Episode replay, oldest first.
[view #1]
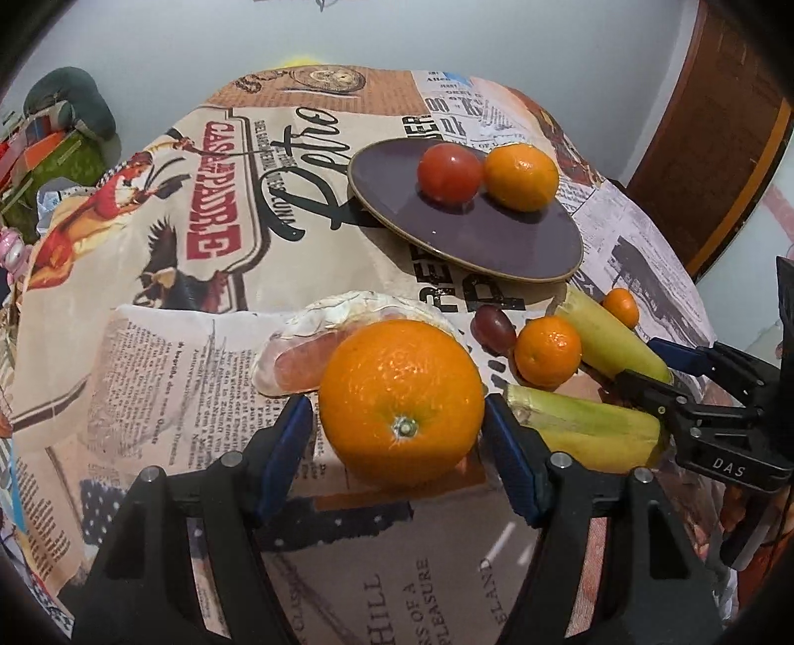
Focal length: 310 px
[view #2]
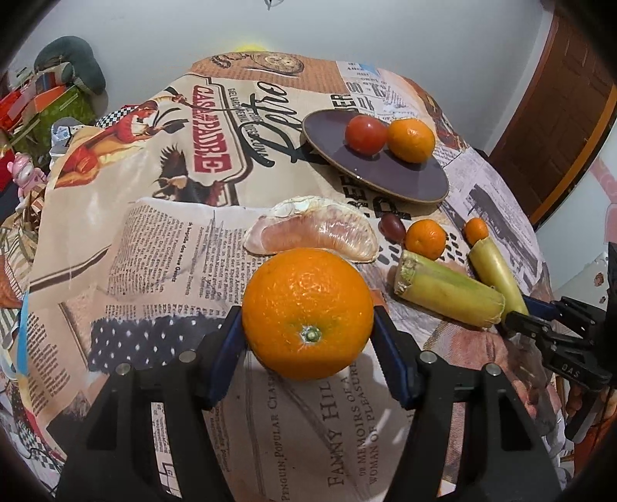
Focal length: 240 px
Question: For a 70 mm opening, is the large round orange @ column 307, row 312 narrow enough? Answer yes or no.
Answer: Yes

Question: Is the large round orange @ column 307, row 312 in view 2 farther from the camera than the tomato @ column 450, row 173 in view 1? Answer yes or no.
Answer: No

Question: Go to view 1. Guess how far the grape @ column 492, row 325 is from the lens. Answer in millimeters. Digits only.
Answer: 160

